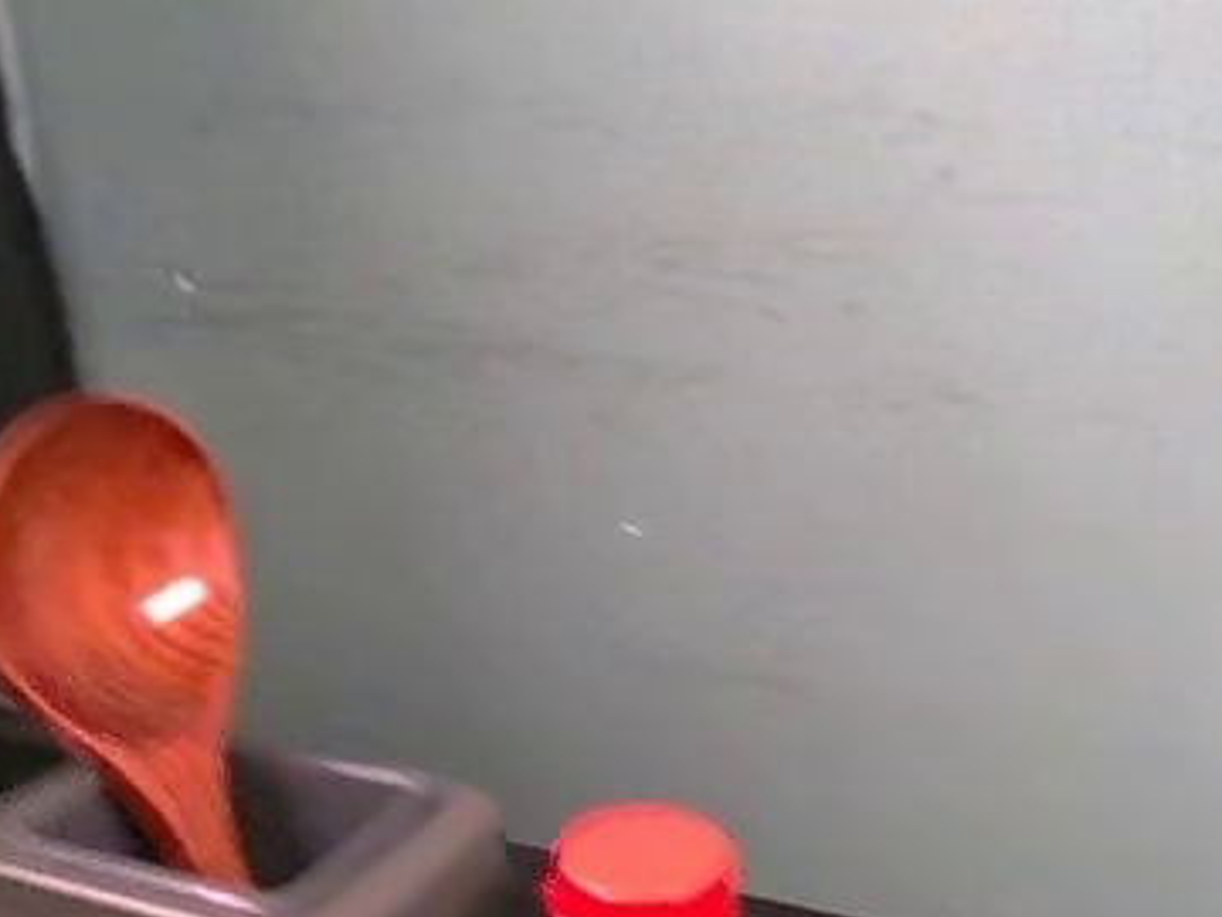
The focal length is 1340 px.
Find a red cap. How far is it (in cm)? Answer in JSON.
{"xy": [650, 877], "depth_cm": 20.7}
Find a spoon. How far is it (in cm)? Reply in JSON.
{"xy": [96, 596], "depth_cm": 25.7}
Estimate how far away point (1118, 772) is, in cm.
75.4
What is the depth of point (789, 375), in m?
0.75
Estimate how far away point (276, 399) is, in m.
0.90
